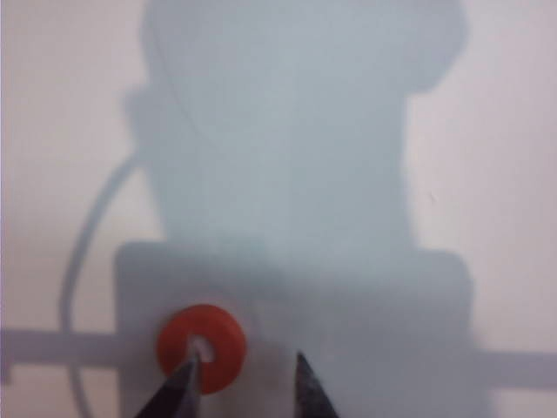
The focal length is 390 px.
Measure how far pixel column 265, row 97 and pixel column 379, row 43 are from each other.
(A) 32 mm
(B) 18 mm
-> A
Pixel column 518, row 138 to pixel column 278, row 387, how far?
(A) 97 mm
(B) 213 mm
(C) 44 mm
-> A
Say the depth of pixel column 518, row 138.
(A) 217 mm
(B) 104 mm
-> B
Camera-to-pixel column 368, row 249 range?
(A) 112 mm
(B) 342 mm
(C) 195 mm
(D) 598 mm
-> A
Please tell me the depth of pixel column 303, row 239 as seen from the camera.
(A) 77 mm
(B) 112 mm
(C) 53 mm
-> B
